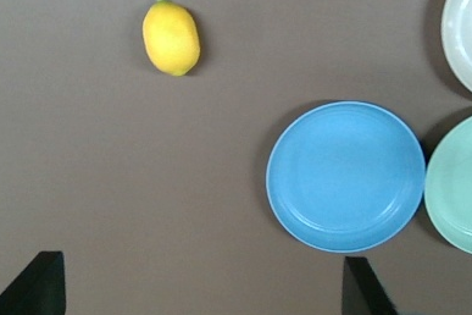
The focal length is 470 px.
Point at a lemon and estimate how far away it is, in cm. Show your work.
Pixel: (172, 43)
Edges: (144, 42), (196, 31)
Apparent size = √((196 − 144)² + (42 − 31)²) = 53 px
True size ≈ 6.1 cm
Depth = focal length × true size / apparent size = 470 × 6.1 / 53 = 54.1 cm
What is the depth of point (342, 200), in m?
0.615
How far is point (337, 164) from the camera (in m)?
0.607
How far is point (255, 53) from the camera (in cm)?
59.0
